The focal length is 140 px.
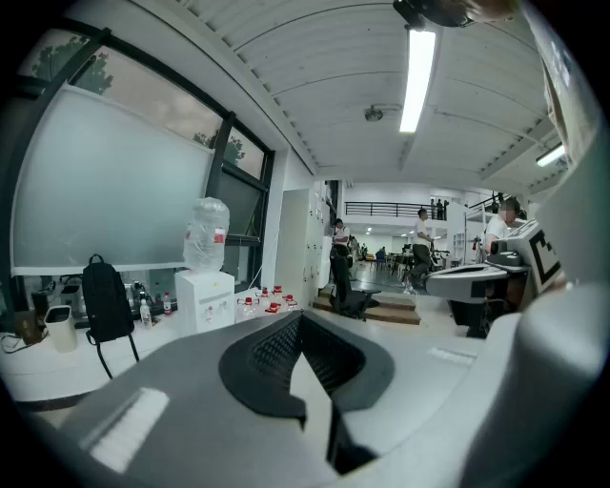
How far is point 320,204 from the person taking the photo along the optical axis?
91.80 inches

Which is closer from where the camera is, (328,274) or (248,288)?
(248,288)

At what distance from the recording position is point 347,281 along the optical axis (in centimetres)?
159.1

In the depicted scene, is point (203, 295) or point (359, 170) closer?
point (203, 295)

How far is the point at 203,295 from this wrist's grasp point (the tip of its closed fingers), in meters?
0.855

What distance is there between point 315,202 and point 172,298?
6.906ft

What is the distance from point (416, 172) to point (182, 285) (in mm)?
3884

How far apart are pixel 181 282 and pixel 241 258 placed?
1.400 m

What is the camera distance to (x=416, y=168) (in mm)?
2313

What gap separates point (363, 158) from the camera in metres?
2.569

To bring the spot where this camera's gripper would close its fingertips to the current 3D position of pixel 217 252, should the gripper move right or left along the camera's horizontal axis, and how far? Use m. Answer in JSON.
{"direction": "left", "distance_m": 0.539}

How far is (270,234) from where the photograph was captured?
2082 mm

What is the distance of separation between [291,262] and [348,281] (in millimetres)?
785

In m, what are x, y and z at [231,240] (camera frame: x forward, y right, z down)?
(1.593, -0.830, -0.007)

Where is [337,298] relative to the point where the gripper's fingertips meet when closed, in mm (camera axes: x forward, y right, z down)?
(1575, 444, 665)

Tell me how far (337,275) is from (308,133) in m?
2.286

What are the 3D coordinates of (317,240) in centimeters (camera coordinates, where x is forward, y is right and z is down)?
(227.6, 26.0, -1.0)

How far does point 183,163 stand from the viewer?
1.011m

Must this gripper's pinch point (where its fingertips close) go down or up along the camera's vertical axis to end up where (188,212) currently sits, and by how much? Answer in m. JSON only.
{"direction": "up", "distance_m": 0.331}

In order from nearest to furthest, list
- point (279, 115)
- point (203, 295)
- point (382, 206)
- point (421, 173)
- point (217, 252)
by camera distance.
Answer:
point (203, 295) < point (217, 252) < point (279, 115) < point (421, 173) < point (382, 206)

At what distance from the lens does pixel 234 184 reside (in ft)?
5.341

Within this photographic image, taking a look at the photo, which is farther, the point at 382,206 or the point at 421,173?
the point at 382,206

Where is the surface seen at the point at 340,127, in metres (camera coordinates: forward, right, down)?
(1.818, 0.600, -1.749)

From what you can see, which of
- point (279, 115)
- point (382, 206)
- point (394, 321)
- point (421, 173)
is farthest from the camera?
point (382, 206)

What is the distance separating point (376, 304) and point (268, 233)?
1.819m

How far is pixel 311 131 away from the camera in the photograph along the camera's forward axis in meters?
1.998

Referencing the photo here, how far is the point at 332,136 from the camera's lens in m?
2.076
